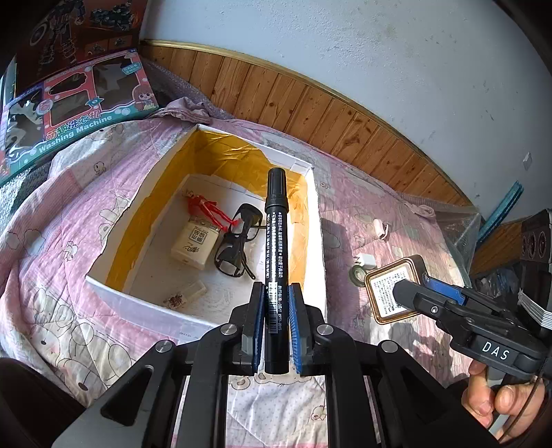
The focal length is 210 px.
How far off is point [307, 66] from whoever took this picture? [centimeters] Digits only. 48.9
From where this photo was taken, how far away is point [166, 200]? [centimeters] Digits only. 31.6
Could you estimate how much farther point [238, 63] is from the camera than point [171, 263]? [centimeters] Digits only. 20.5
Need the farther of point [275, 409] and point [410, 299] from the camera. point [275, 409]
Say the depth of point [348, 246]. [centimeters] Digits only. 46.6
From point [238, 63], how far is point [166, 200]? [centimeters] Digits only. 50.2
